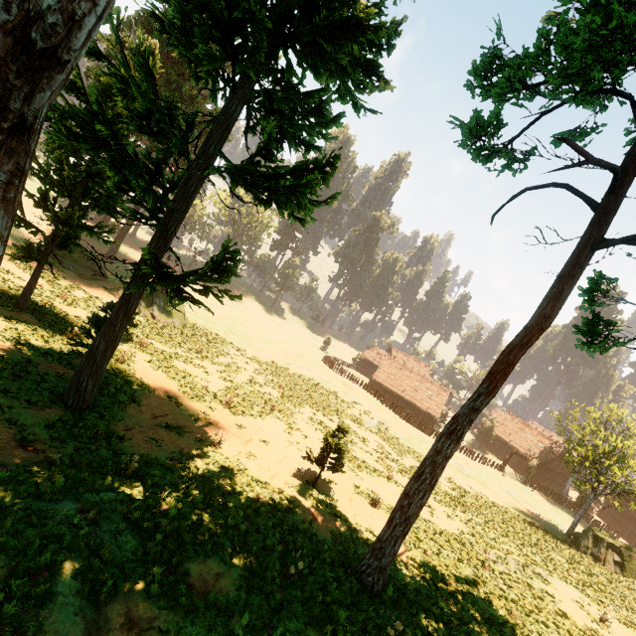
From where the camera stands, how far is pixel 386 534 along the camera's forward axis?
34.3 feet

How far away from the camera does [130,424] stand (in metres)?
13.9

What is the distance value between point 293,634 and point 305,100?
60.3 ft

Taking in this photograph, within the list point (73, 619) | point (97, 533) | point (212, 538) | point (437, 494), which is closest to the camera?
point (73, 619)

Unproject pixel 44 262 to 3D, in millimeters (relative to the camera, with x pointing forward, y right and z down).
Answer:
(17281, -14878, -2997)

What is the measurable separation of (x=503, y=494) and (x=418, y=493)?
1261 inches

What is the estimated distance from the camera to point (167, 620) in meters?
6.43

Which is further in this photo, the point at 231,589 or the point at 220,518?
the point at 220,518

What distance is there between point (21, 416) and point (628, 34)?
18.3 m

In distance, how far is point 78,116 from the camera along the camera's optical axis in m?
9.04

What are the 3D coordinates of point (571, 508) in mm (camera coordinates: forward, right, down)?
(45344, 36204, 27135)

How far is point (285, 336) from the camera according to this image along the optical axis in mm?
62812

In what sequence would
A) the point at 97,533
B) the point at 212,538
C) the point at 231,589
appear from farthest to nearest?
the point at 212,538
the point at 231,589
the point at 97,533

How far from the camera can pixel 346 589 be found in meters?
9.63

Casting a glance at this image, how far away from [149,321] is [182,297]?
967 inches

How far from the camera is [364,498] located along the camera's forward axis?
17.8 meters

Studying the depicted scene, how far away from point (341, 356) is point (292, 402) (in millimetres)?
45572

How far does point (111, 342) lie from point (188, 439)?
19.2 feet

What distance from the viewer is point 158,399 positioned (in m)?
17.3

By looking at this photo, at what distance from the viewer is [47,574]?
5.64 m

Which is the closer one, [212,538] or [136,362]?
[212,538]

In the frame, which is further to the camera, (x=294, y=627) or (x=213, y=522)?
(x=213, y=522)

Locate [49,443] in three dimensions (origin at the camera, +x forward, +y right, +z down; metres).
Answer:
(10.11, -8.55, 4.00)
